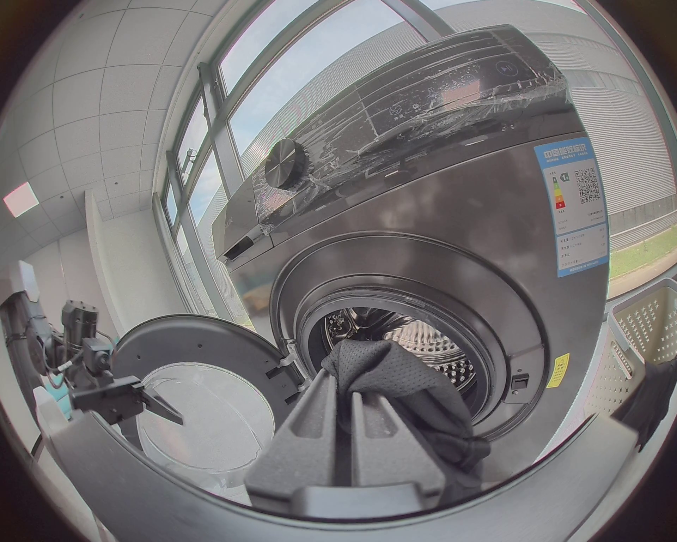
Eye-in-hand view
Camera distance of point [257, 211]?
around 24.7 centimeters

Determine the distance from point [233, 273] to point [257, 211].
around 19.2 centimeters

If I'm looking through this camera, how far away is point [279, 277]?
around 28.5 centimeters

Is point [359, 252] nearer to the camera than point [452, 133], or the other way round?
point [452, 133]

Need to know if point [376, 170] is further from the camera than point [273, 381]. Write 1 for yes and 0 for no.
0

